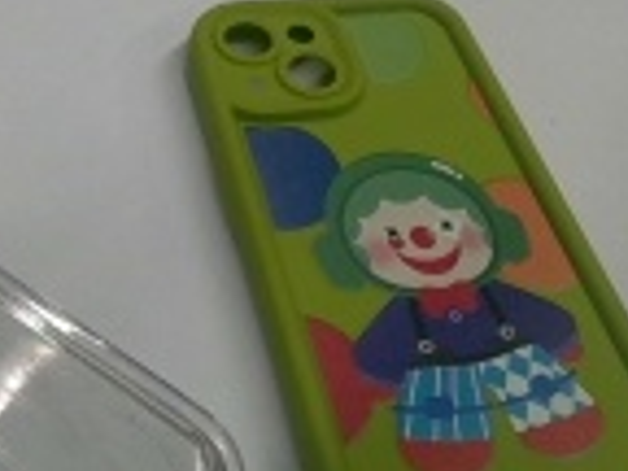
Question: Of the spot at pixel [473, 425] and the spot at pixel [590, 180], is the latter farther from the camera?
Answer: yes

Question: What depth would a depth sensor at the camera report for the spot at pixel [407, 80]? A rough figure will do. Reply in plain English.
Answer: That's 24 centimeters.

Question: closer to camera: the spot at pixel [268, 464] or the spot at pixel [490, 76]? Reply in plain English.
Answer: Pretty sure it's the spot at pixel [268, 464].

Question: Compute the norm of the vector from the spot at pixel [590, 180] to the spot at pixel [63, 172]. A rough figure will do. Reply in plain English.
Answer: It comes to 13 centimeters.

